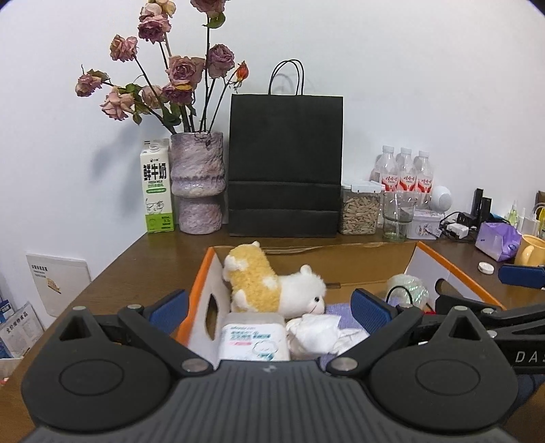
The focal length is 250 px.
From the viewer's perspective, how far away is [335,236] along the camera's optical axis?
0.590m

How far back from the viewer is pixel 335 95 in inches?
23.31

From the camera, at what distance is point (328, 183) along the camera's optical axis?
0.557 metres

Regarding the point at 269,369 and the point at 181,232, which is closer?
the point at 269,369

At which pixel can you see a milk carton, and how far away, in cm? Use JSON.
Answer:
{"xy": [157, 187], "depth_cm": 57.5}

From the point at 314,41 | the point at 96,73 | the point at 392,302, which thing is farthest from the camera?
the point at 314,41

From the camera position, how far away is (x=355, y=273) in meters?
0.378

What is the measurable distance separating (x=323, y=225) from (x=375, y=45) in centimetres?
53.6

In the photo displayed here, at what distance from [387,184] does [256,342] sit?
555mm

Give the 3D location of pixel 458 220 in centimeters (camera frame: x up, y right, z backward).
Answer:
(2.5, 61.7, -67.0)

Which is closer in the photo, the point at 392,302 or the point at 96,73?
the point at 392,302

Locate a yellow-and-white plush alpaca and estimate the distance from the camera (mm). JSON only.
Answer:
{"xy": [273, 290], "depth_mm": 283}

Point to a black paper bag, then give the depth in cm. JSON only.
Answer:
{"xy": [286, 167], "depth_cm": 55.1}

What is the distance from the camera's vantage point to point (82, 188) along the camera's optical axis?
0.667 meters

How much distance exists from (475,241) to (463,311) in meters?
0.704

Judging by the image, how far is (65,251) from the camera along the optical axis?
0.740 meters

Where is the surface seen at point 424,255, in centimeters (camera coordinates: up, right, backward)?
(-4.3, 24.2, -34.6)

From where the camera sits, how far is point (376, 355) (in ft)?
0.206

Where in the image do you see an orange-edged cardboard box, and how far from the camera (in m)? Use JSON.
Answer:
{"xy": [201, 276], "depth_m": 0.265}

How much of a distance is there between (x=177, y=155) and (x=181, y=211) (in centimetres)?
13.9

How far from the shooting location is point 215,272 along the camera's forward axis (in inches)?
12.51
